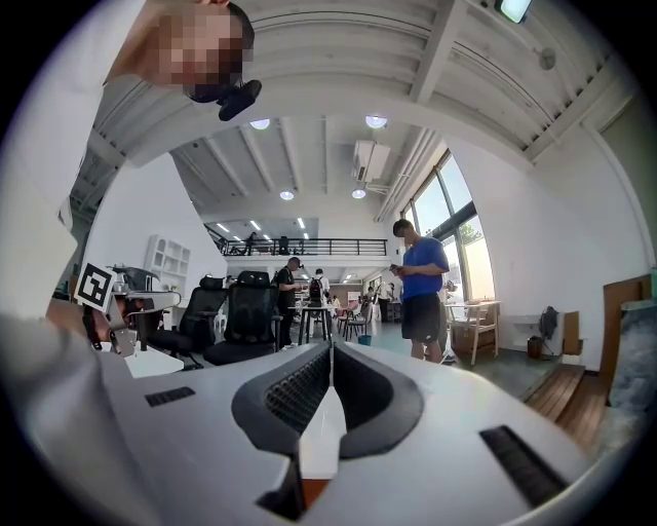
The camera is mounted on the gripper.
Find a person. Give the pixel, then the depth in meters.

(x=419, y=288), 1.21m

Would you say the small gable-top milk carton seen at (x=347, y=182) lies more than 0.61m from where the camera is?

I don't see any small gable-top milk carton in this image.

Can you estimate how far the point at (x=314, y=146) is from the point at (x=410, y=256) (meters)? Tell me briefly.

Looks like 5.21m.

What depth would a depth sensor at the camera report for the point at (x=233, y=313) (meters)? Tell me briefly.

Approximately 1.36m.

